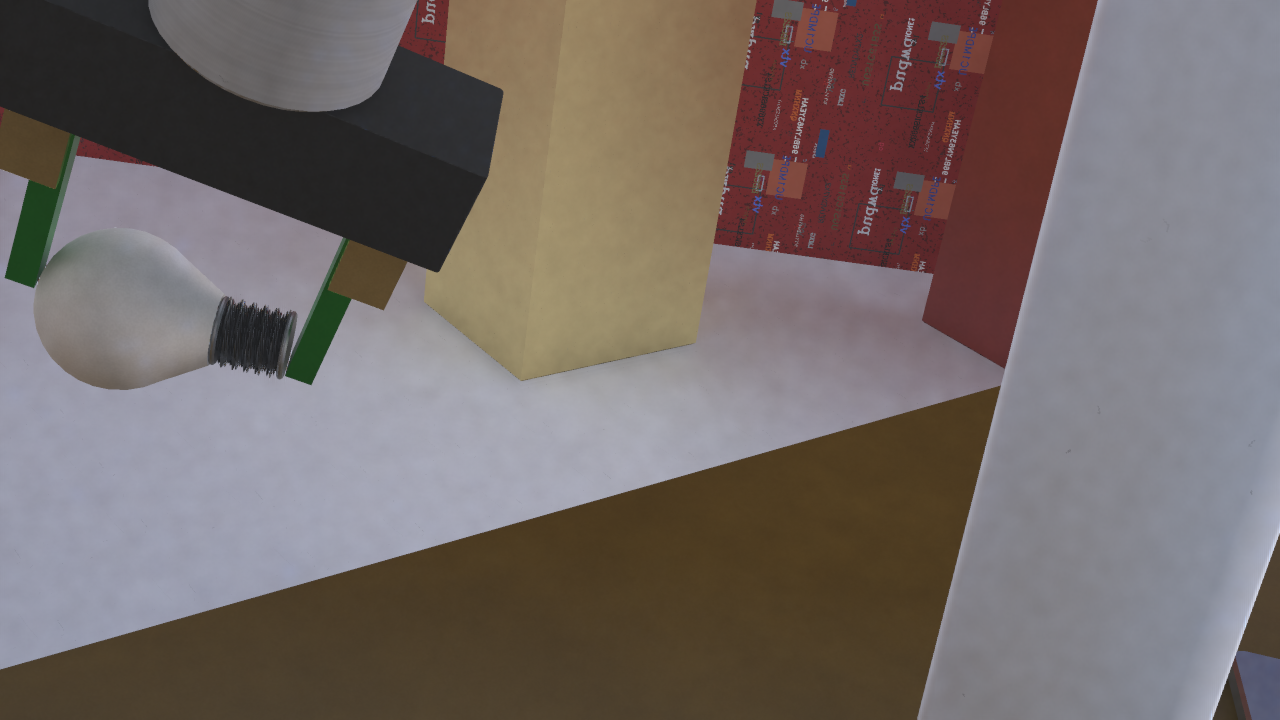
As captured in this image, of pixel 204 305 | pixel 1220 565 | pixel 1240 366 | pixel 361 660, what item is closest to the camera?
pixel 1240 366

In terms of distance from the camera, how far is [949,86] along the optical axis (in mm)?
2912

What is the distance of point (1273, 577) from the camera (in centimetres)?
91.8

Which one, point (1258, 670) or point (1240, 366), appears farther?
point (1258, 670)

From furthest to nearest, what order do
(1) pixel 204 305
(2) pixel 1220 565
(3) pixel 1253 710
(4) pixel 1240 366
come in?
(3) pixel 1253 710
(1) pixel 204 305
(2) pixel 1220 565
(4) pixel 1240 366

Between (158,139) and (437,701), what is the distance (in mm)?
353

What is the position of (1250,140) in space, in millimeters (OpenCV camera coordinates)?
(116, -42, 283)

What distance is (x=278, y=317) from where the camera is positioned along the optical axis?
52.4cm

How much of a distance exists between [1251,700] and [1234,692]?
16 mm

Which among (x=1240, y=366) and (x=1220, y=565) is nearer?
(x=1240, y=366)

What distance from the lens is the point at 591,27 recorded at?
7.156 feet

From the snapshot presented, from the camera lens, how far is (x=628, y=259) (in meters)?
2.437

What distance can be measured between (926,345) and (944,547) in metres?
1.910

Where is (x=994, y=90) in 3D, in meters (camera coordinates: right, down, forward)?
(0.626, -0.476, 2.629)

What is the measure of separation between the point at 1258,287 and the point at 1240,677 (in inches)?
22.57

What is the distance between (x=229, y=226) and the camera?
279.8cm

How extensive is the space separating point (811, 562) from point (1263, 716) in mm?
250

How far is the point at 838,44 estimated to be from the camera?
9.440 ft

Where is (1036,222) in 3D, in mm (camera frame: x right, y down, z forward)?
(695, -241, 2607)

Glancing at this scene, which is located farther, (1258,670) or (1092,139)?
(1258,670)

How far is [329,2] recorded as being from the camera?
400mm

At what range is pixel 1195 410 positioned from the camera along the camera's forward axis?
306 mm

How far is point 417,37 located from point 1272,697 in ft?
7.781
